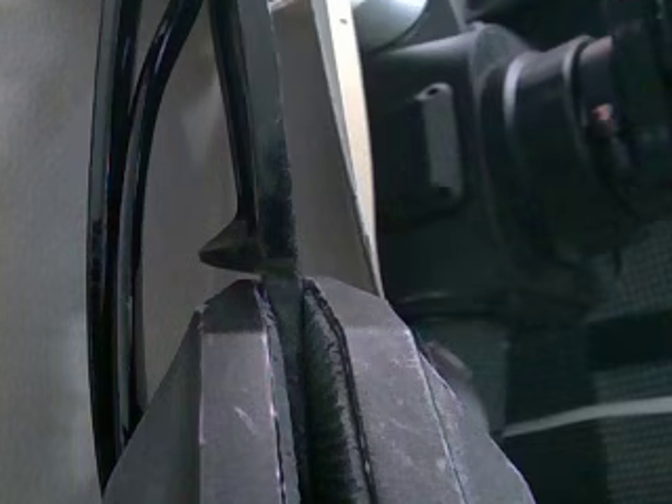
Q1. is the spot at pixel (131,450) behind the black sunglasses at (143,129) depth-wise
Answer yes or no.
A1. no

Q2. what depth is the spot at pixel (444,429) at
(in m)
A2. approx. 0.071 meters

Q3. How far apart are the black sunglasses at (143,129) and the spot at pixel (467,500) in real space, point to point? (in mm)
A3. approx. 62 millimeters

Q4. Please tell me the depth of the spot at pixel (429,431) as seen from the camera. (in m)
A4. approx. 0.070 meters

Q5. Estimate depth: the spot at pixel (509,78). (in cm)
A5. approx. 34.2 centimeters

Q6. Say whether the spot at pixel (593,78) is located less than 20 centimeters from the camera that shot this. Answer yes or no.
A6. no

